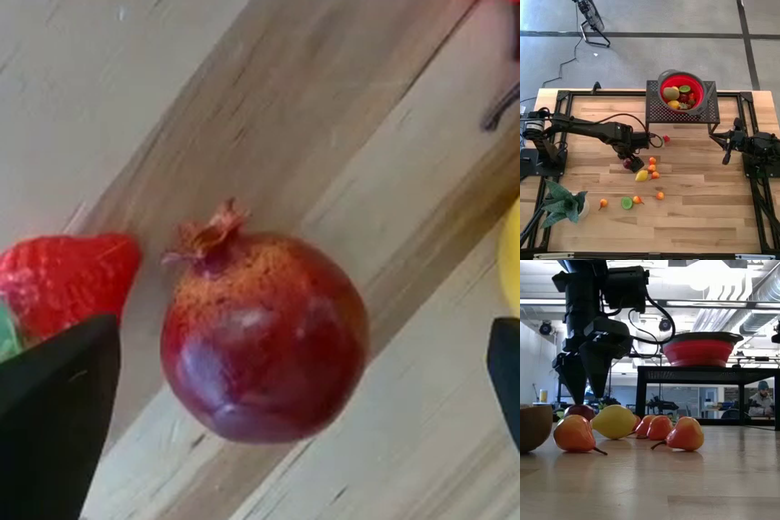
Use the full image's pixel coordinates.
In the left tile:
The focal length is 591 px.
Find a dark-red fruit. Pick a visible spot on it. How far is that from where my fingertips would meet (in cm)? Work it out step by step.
Where the fingertips would meet: at (305, 352), depth ≈ 11.0 cm
Dark-red fruit: at (262, 334), depth ≈ 11.7 cm
Ahead = object depth − fingertip depth = 11.7 − 11.0 = 0.7 cm
Right of the fingertips ≈ -0.8 cm
Down from the fingertips ≈ -0.2 cm
Straight-line distance = √(ahead² + right² + down²) = √(0.7² + (-0.8)² + (-0.2)²) = 1.1 cm
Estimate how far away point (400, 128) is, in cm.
14.9
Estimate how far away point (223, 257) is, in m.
0.128
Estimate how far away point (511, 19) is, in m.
0.145
